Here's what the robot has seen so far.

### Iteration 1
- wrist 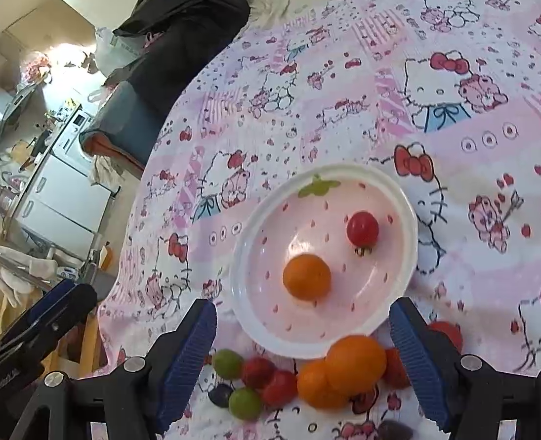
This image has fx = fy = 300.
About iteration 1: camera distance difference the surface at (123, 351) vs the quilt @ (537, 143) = 20.2 cm

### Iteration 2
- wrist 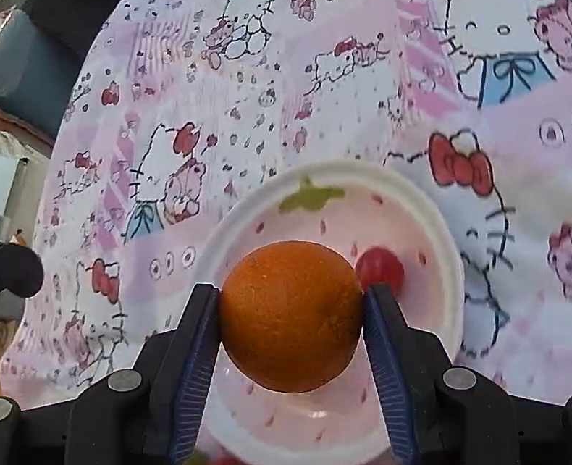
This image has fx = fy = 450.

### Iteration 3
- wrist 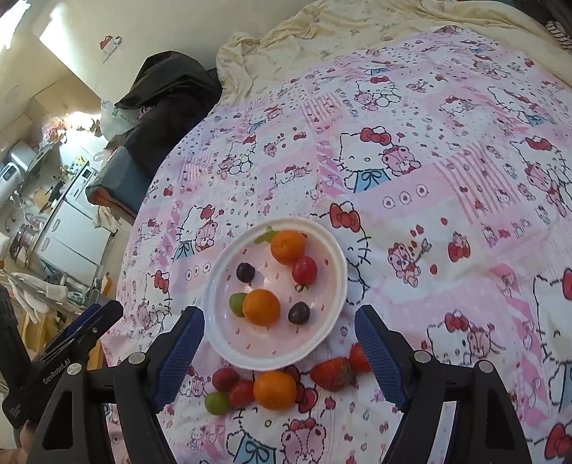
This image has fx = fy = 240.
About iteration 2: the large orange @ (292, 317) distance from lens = 10.9 cm
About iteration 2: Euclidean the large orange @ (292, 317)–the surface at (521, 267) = 15.8 cm
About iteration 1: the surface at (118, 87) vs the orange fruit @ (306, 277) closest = The orange fruit @ (306, 277)
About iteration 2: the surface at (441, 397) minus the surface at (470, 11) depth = -19.2 cm
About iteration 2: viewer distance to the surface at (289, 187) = 31.2 cm
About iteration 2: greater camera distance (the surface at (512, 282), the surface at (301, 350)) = The surface at (512, 282)
